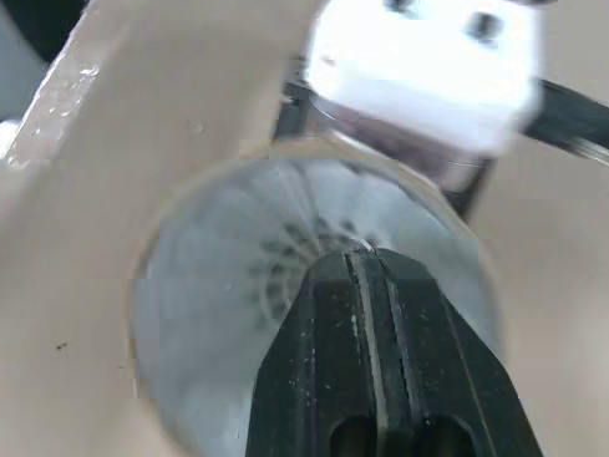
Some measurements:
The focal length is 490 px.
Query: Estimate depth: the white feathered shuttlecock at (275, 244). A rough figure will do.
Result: approx. 4 inches
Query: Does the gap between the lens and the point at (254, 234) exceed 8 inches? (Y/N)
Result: N
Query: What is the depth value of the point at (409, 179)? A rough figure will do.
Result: approx. 4 inches
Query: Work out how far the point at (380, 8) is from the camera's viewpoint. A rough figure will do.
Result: approx. 4 inches
